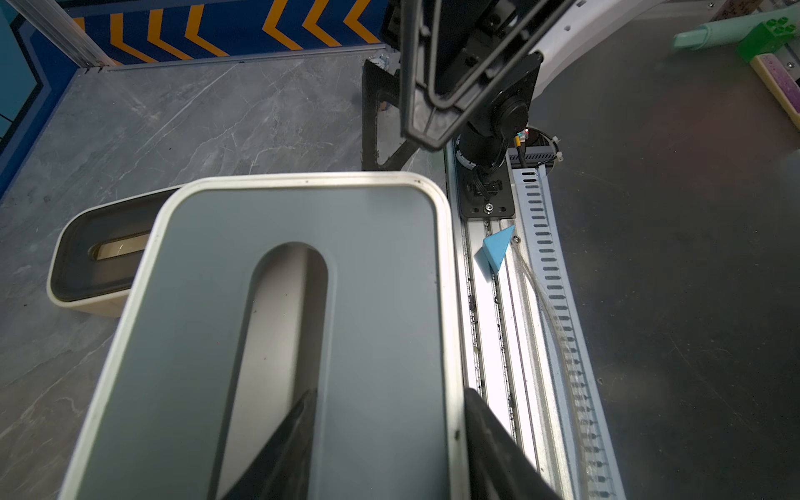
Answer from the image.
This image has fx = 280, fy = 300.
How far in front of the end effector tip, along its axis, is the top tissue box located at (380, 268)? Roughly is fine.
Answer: 3 cm.
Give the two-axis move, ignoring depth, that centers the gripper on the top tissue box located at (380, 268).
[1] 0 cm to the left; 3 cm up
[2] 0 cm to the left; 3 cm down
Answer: [1] 0 cm to the left; 3 cm up
